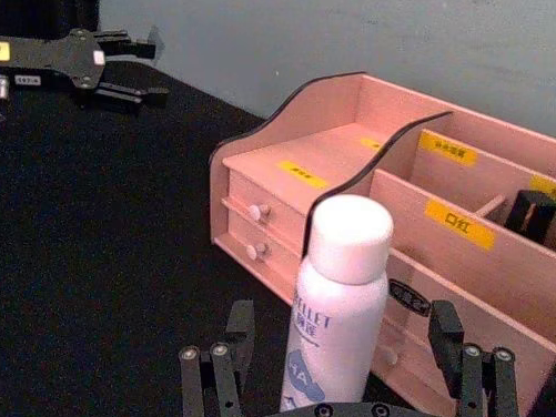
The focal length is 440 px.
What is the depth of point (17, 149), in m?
0.50
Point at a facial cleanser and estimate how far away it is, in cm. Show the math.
Location: (339, 299)
Endpoints: (294, 299), (383, 313)
Apparent span = sqrt((383 - 294)^2 + (313 - 299)^2) = 90 px
True span ≈ 4.0 cm
Depth = focal length * true span / apparent span = 440 * 4.0 / 90 = 19.6 cm
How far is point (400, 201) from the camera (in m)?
0.32
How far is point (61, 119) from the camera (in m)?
0.59
